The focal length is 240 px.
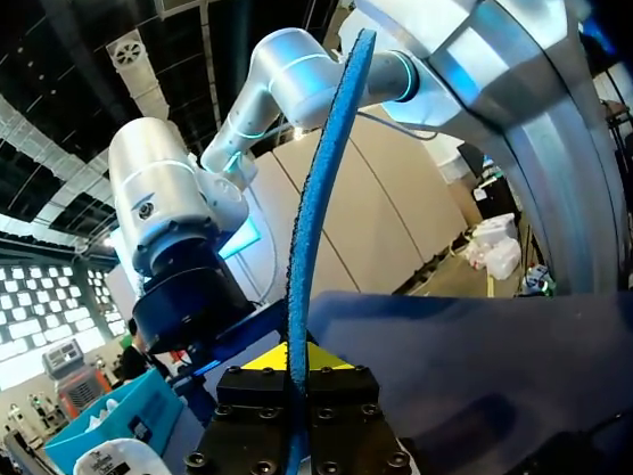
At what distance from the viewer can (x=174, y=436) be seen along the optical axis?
324mm

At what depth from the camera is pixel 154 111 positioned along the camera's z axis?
331.2cm

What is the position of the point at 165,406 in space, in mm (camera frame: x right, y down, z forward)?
(-378, 427, 409)

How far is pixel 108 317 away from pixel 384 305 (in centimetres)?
664.8

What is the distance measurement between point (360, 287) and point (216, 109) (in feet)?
16.08

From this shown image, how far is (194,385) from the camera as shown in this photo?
0.15 meters

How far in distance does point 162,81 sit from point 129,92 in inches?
26.68

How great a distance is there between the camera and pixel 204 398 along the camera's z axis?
152 millimetres

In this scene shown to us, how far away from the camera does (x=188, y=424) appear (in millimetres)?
371

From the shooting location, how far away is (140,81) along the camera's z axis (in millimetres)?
2521

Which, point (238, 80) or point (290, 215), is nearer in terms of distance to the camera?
point (290, 215)

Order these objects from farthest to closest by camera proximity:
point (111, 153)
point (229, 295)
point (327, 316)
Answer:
point (327, 316) > point (111, 153) > point (229, 295)

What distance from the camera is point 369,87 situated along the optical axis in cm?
37.7

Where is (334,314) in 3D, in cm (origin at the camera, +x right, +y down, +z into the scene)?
(5.2, 22.0, 66.2)

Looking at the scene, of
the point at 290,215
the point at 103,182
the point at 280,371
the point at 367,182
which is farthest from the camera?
the point at 103,182

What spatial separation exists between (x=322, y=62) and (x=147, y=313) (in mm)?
400

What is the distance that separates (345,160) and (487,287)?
1.77m

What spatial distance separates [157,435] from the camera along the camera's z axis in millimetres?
292

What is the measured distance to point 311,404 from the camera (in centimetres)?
6.8

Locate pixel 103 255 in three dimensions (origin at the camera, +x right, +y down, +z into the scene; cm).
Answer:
(-593.8, 40.7, 475.2)

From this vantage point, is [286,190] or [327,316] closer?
[327,316]

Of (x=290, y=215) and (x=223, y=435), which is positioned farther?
(x=290, y=215)

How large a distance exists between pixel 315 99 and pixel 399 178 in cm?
236.9
